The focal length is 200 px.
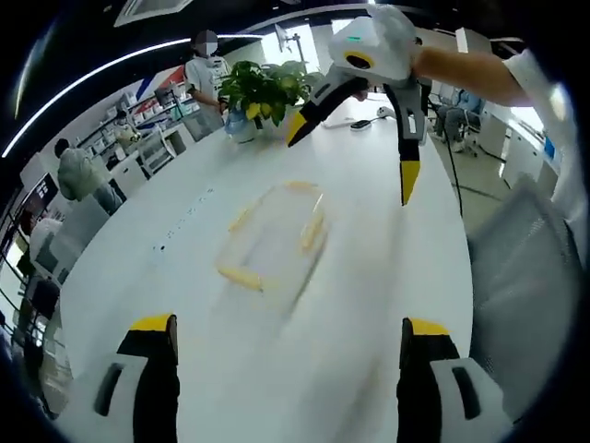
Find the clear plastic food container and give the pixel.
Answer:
[273, 242]

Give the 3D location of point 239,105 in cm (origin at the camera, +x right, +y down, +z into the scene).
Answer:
(-20.3, -46.5, 61.9)

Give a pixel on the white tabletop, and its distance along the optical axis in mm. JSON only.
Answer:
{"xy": [369, 305], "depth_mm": 223}

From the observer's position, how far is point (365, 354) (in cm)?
18.0

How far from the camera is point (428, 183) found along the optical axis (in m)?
0.365

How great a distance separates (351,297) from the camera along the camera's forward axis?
23.6cm

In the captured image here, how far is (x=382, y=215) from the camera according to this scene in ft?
1.070

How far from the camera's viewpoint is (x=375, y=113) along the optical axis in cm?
81.0

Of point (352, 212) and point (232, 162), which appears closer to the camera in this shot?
point (352, 212)

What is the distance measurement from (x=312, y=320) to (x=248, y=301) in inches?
3.76

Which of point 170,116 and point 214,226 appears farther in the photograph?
point 170,116

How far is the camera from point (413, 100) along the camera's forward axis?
141 millimetres

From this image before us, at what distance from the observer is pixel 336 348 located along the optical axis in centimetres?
19.4

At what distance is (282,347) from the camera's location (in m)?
0.206

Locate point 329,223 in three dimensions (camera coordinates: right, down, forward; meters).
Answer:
(0.064, -0.007, 0.337)

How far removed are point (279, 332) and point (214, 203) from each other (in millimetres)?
355

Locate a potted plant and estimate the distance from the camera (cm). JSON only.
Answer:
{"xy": [263, 88], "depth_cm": 52.1}

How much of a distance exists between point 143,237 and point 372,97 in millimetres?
1646

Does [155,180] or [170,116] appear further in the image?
[170,116]

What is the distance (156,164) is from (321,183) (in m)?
2.963
